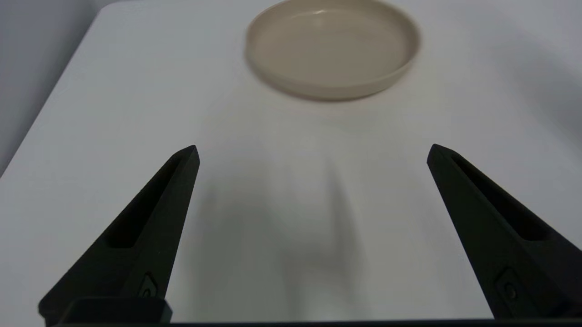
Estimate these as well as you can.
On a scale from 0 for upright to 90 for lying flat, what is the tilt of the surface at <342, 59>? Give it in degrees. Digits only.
88
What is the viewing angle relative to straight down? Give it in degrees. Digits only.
38
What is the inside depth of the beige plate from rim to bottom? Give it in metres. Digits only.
0.025
